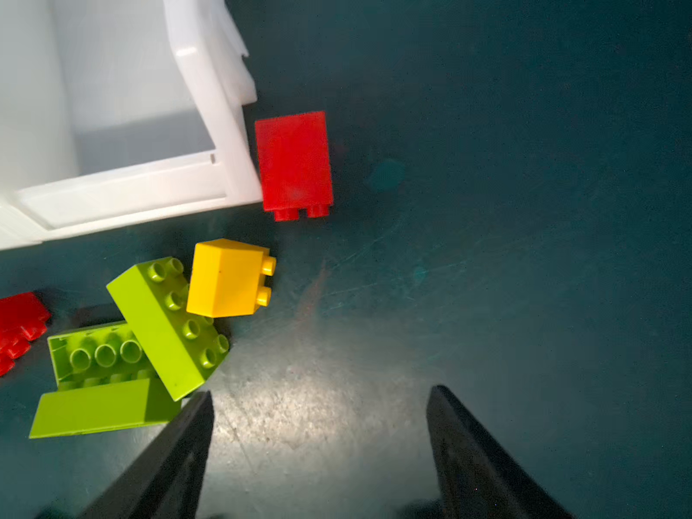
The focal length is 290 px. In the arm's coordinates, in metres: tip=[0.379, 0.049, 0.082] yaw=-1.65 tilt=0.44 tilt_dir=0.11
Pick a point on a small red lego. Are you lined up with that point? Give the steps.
Small red lego: pixel (292, 139)
Where the gripper would land: (327, 339)
Offset right in the picture: about -0.015 m
Offset up in the picture: about 0.094 m
Picture right, in the arm's axes = (cos(yaw), sin(yaw)) = (cos(-1.65), sin(-1.65)) = (-0.079, -0.997)
Picture up, in the arm's axes = (-sin(yaw), cos(yaw)) = (0.997, -0.079)
Move = offset right * picture right + offset up * picture up = -0.015 * (-0.079, -0.997) + 0.094 * (0.997, -0.079) = (0.095, 0.008) m
New position = tip + move = (0.379, 0.049) + (0.095, 0.008) = (0.474, 0.057) m
Distance to move = sqrt(0.095^2 + 0.008^2) = 0.095 m
Lined up (within 0.02 m)? 0.095 >= 0.02, so no
